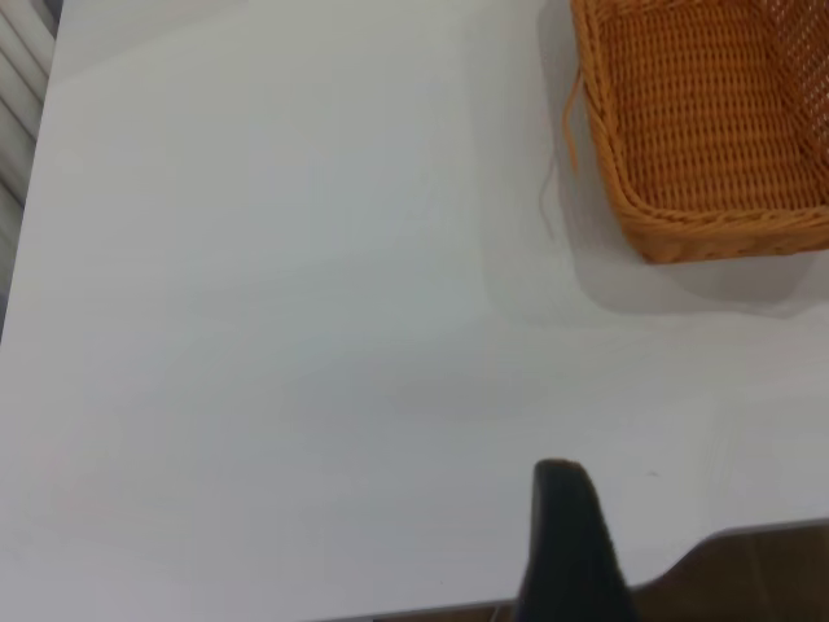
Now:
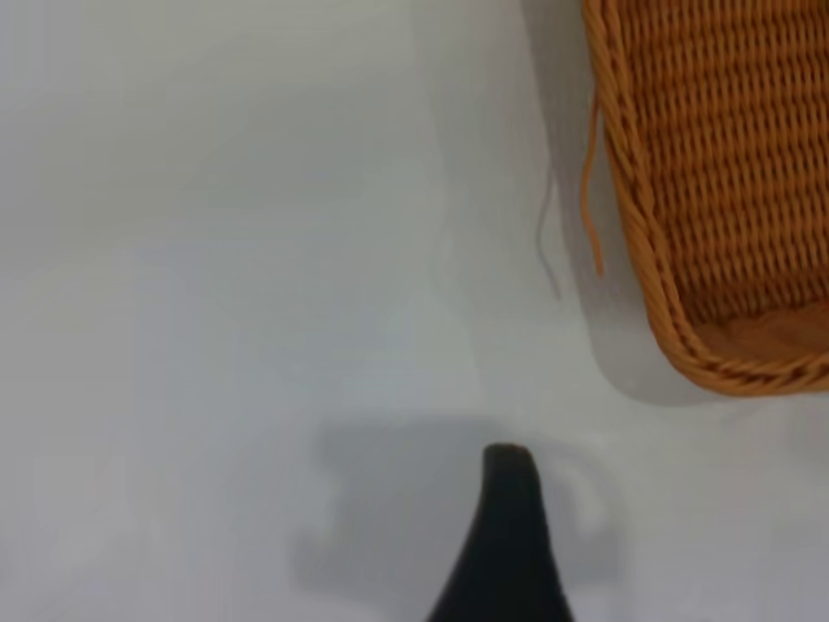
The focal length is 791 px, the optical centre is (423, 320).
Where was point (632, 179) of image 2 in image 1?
[600, 110]
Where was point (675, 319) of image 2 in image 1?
[624, 189]
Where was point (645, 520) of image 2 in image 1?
[605, 388]
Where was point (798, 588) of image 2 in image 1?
[731, 452]
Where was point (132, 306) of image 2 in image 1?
[225, 209]
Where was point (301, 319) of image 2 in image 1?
[349, 227]
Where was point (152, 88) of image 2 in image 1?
[267, 77]
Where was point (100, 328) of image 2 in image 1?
[199, 222]
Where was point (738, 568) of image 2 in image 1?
[681, 431]
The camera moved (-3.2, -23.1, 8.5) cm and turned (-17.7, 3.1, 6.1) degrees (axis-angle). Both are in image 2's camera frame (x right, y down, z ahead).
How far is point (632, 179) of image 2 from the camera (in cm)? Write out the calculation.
In image 1: (600, 110)
Lens distortion: small
Without the rotation = (600, 110) rotated by (17.7, -3.1, -6.1) degrees = (538, -200)
Parallax in y = -200 - 179 = -379 px
Pixels from centre = -200 - 320 = -520 px
Depth = (focal length × move down - pixels from centre × move ahead) / parallax = (791 × (-23.1) - (-520) × 8.5) / (-379) = (-18272.1 - (-4420)) / (-379) = -13852.1 / (-379) = 36.5 cm
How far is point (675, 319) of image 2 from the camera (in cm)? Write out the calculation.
In image 1: (624, 189)
Lens distortion: small
Without the rotation = (624, 189) rotated by (17.7, -3.1, -6.1) degrees = (568, -102)
Parallax in y = -102 - 319 = -421 px
Pixels from centre = -102 - 320 = -422 px
Depth = (focal length × move down - pixels from centre × move ahead) / parallax = (791 × (-23.1) - (-422) × 8.5) / (-421) = (-18272.1 - (-3587)) / (-421) = -14685.1 / (-421) = 34.9 cm
